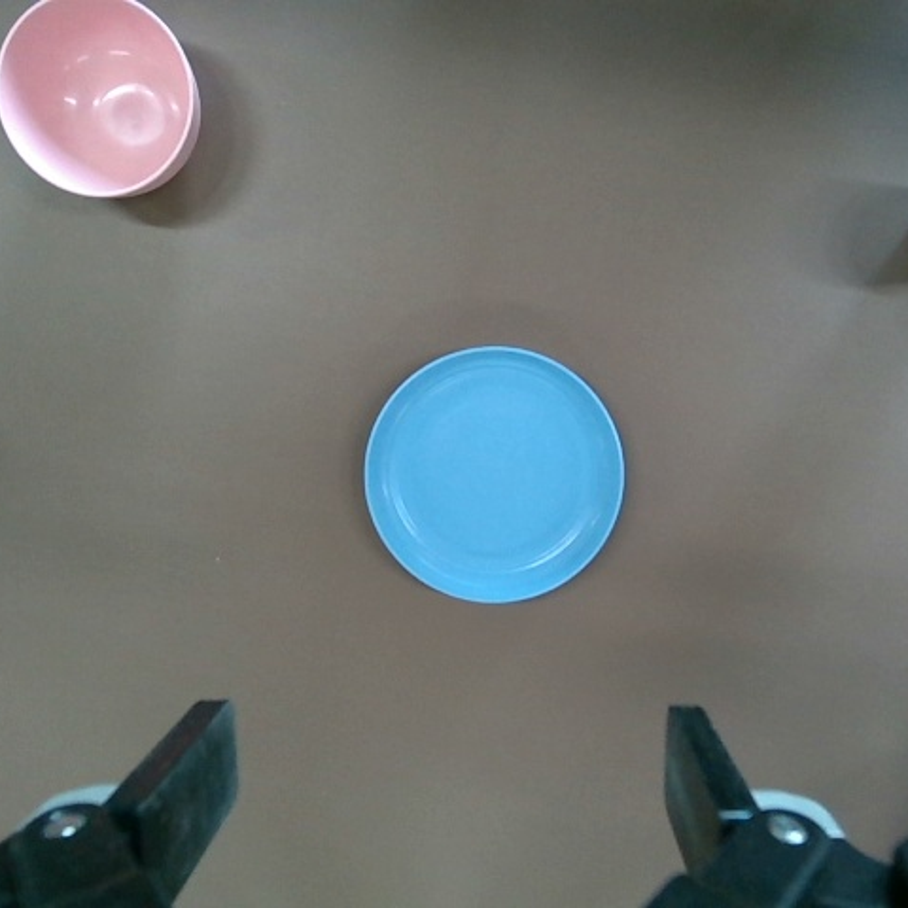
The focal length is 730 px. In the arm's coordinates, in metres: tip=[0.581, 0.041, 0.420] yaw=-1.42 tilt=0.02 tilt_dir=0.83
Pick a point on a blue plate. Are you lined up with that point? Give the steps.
Blue plate: at (494, 453)
Going straight down, the gripper lands at: (494, 479)
Gap right in the picture ≈ 0.000 m
Gap up in the picture ≈ 0.021 m
Picture right, in the arm's axes = (cos(yaw), sin(yaw)) = (cos(-1.42), sin(-1.42)) = (0.150, -0.989)
Picture up, in the arm's axes = (-sin(yaw), cos(yaw)) = (0.989, 0.150)
Move = gap right × picture right + gap up × picture up = 0.000 × (0.150, -0.989) + 0.021 × (0.989, 0.150) = (0.021, 0.003) m
New position = tip + move = (0.581, 0.041) + (0.021, 0.003) = (0.602, 0.044) m
Length of the move = √(0.021² + 0.003²) = 0.021 m
Lined up (within 0.02 m)? 0.021 ≥ 0.02, so no
